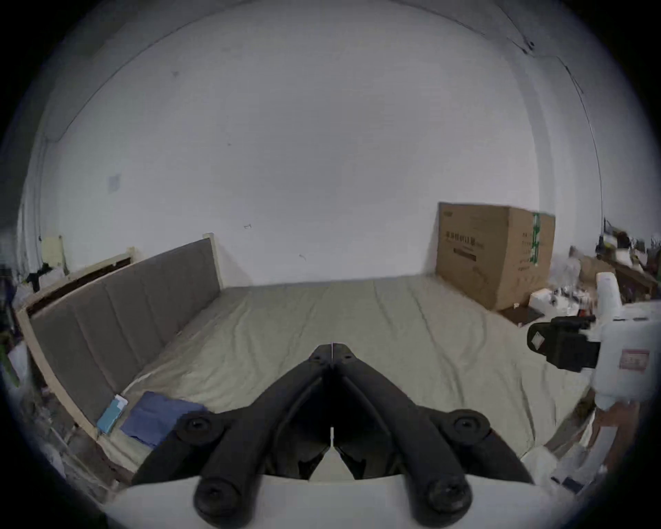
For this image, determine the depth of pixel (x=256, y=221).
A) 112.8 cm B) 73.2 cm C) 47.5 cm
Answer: A) 112.8 cm
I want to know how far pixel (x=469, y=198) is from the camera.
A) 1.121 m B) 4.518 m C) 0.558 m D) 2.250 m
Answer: A) 1.121 m
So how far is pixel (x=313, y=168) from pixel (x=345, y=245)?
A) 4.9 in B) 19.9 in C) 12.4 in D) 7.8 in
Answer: B) 19.9 in
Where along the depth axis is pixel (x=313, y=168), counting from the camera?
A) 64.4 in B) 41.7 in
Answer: B) 41.7 in
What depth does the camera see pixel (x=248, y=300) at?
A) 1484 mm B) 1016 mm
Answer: B) 1016 mm
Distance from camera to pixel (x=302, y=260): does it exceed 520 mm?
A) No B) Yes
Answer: B) Yes
